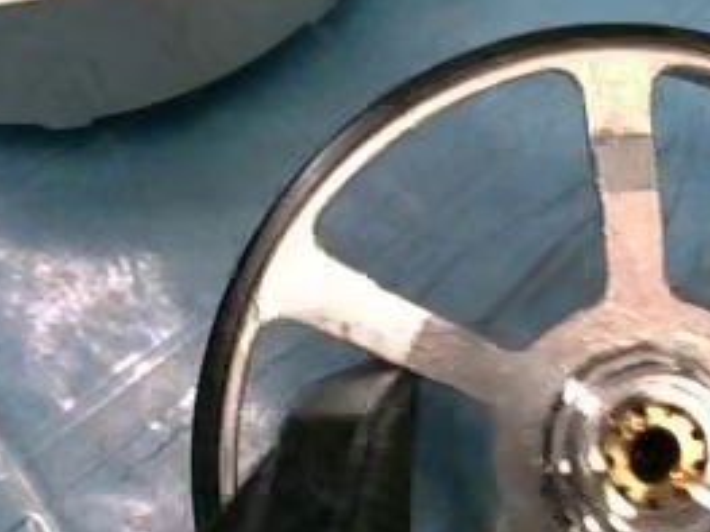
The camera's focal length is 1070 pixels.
- Taking depth into account, what's the distance between point (651, 17) and the spoked rotor located at (616, 211), in centimetres? Return JSON.
- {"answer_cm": 6.0}
- Report the point-to-point distance between point (484, 363) and point (71, 482). In centimetres, please. Return JSON.
- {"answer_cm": 5.9}
- Of the two, point (166, 457) and the spoked rotor located at (616, 211), which one is farther back? Return JSON.
- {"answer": "point (166, 457)"}
- Camera-to-point (651, 17) range, in centimetres? Return JSON.
- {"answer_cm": 14.8}
- I'd like to know which is nearer the camera: point (255, 76) or point (484, 363). Return JSON.
- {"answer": "point (484, 363)"}
- what is distance of point (71, 482) to the camera
In centimetres, please. Return JSON.
- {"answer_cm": 13.2}
- Point (101, 438) is less than 19 cm from camera, true? Return JSON.
- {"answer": true}
